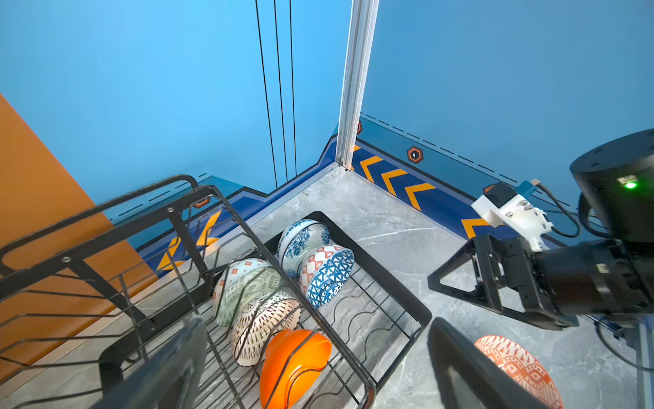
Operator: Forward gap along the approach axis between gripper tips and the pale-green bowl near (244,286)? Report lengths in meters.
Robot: ~0.195 m.
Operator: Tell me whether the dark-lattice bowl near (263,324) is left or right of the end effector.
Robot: Left.
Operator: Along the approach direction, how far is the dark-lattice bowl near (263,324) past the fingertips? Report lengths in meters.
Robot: ~0.158 m.
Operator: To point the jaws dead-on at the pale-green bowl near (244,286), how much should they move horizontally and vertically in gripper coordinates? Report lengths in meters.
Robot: 0.110 m left; 0.176 m down.
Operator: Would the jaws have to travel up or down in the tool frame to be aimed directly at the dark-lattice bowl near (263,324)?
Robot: Down.
